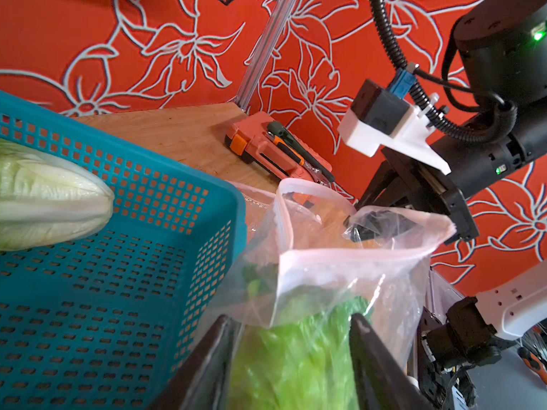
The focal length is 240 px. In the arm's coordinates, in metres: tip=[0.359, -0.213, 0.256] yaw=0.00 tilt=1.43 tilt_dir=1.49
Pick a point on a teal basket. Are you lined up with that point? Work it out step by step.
Teal basket: pixel (92, 297)
Spot straight below the gripper: below the image
Offset right in the image: about -0.117 m
Offset up in the image: about 0.096 m
Image right, in the arm's axes = (cos(yaw), sin(yaw)) = (cos(0.00), sin(0.00)) = (1.000, 0.000)
Image up, in the arm's axes = (-sin(yaw), cos(yaw)) = (0.000, 1.000)
Move = offset right * image right + offset up * image up = -0.117 * (1.000, 0.000) + 0.096 * (0.000, 1.000) = (-0.117, 0.096) m
Goal = tip + move = (0.359, -0.213) + (-0.117, 0.096) = (0.242, -0.117) m
Distance to move = sqrt((-0.117)^2 + 0.096^2) = 0.151 m
Lined up (within 0.02 m)? 0.151 >= 0.02, so no
